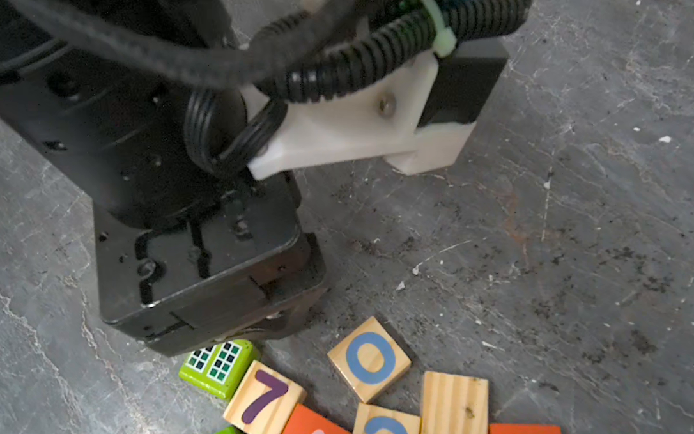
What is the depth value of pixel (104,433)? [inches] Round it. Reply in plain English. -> The scene depth at pixel (104,433) is 8 inches.
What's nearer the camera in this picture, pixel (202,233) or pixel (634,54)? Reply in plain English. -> When pixel (202,233) and pixel (634,54) are compared by distance to the camera, the closer is pixel (202,233).
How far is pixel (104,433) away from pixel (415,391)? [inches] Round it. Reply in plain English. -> The vector from pixel (104,433) to pixel (415,391) has a length of 6 inches.
